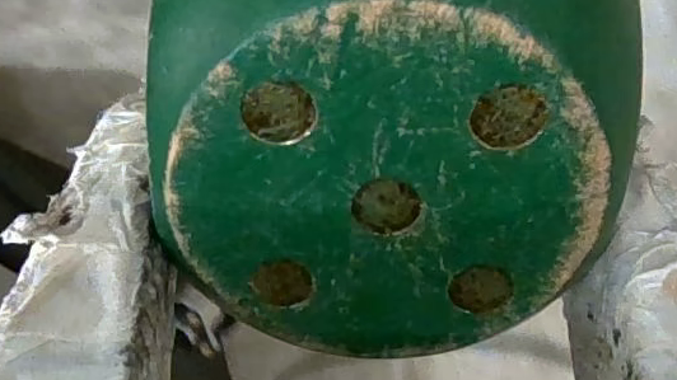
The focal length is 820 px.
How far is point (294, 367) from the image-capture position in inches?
26.59

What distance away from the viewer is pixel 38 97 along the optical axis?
0.575 meters

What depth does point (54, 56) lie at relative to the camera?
1.846ft

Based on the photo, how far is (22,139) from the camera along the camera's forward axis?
589mm

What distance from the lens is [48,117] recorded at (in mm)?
582
